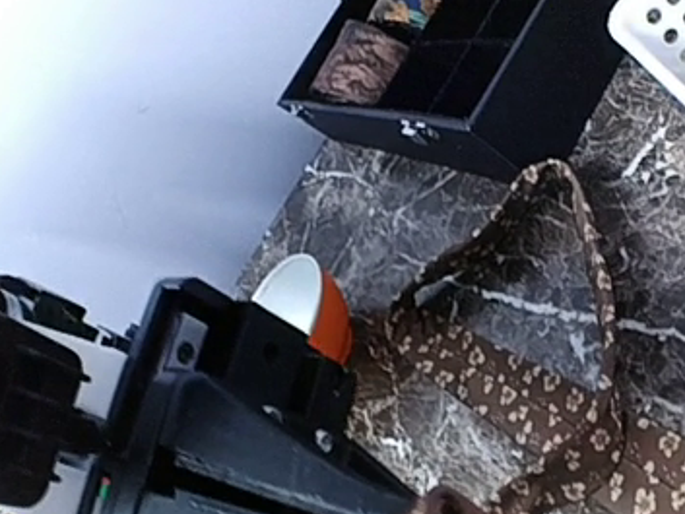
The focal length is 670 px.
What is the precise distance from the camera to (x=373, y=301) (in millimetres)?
509

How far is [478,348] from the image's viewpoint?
15.37 inches

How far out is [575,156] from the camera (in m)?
0.400

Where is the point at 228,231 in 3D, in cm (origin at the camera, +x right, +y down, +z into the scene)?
(-13.5, -3.0, 77.8)

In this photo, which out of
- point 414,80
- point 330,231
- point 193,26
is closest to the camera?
point 414,80

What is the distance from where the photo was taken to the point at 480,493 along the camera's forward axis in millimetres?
338

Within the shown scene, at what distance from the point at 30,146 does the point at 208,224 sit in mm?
226

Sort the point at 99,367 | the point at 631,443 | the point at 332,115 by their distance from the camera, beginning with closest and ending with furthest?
1. the point at 99,367
2. the point at 631,443
3. the point at 332,115

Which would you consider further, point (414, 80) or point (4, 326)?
point (414, 80)

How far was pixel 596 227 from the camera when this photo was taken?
0.358 m

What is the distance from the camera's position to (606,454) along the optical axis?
10.88 inches

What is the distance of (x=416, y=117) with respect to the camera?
424 millimetres

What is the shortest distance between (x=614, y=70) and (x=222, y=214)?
0.490 meters

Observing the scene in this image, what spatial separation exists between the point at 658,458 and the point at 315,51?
1.750ft

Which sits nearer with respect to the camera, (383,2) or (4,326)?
(4,326)

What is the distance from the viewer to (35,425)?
11.8 cm

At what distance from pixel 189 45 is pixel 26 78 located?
0.595 feet

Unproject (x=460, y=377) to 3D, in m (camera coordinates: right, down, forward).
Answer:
(0.071, 0.072, 0.389)

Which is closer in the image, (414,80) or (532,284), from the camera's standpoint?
(532,284)

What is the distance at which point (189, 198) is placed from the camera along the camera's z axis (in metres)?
0.751

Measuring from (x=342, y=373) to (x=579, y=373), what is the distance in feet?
0.571

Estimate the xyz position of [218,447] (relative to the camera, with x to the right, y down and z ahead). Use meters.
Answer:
(-0.028, 0.042, 0.143)

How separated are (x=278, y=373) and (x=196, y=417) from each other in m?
0.050
